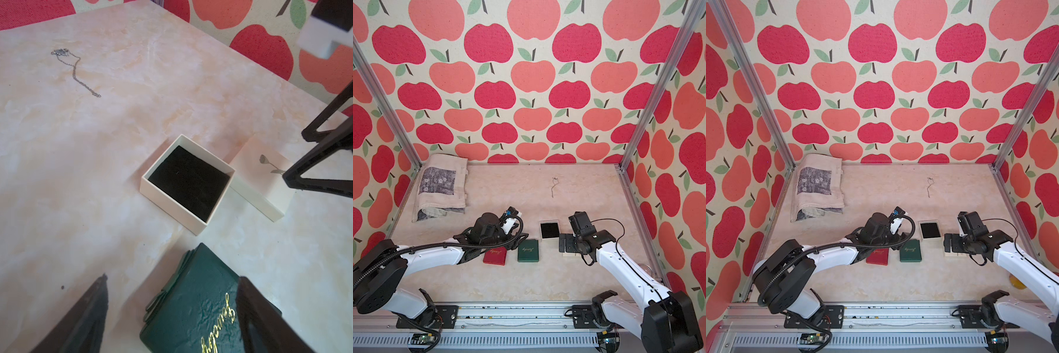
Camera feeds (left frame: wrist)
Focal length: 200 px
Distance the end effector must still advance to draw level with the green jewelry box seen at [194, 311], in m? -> About 0.029 metres along the axis.
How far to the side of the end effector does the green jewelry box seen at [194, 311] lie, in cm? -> It's 1.6 centimetres right.
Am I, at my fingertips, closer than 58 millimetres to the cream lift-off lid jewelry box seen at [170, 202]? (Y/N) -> N
